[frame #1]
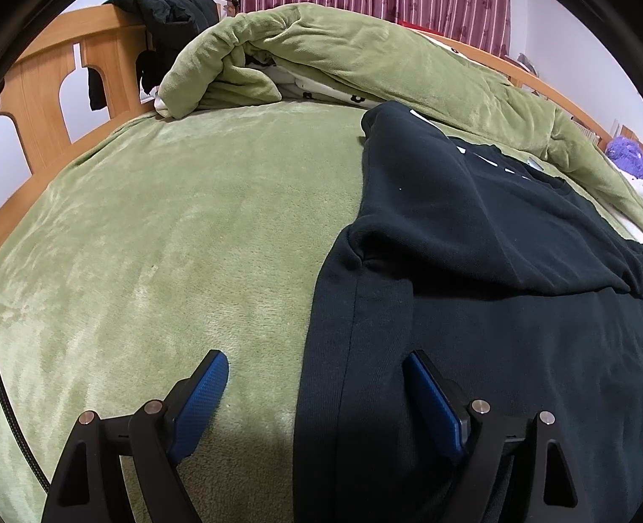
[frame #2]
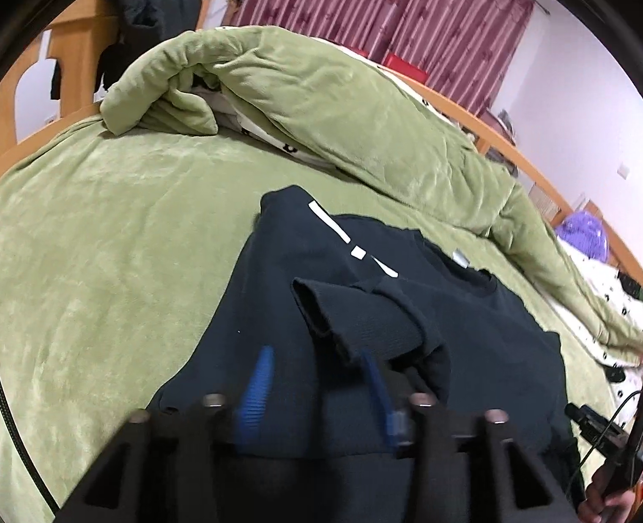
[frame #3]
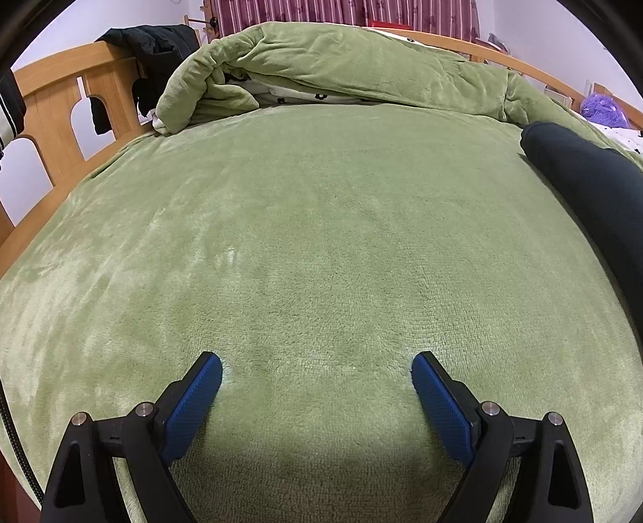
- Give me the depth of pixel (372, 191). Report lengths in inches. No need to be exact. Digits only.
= 8
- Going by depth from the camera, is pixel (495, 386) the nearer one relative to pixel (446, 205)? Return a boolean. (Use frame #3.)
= True
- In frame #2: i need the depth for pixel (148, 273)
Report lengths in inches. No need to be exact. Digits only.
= 8
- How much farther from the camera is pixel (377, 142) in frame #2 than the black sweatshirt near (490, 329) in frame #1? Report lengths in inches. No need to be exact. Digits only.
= 13
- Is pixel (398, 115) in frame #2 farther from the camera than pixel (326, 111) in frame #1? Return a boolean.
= True
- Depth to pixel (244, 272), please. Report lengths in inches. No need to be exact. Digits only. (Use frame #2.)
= 8
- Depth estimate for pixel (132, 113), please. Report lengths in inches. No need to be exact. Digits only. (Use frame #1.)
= 17
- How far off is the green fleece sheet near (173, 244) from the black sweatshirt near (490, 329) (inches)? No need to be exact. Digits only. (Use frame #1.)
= 8
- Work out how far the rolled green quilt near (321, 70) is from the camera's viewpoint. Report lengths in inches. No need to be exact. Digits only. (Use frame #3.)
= 19
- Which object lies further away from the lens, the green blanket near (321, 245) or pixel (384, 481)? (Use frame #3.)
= green blanket near (321, 245)
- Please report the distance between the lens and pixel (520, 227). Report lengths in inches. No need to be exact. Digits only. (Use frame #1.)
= 7
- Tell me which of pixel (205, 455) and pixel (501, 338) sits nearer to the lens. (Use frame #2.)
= pixel (205, 455)
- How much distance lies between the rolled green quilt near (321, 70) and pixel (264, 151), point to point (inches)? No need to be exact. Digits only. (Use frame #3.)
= 14
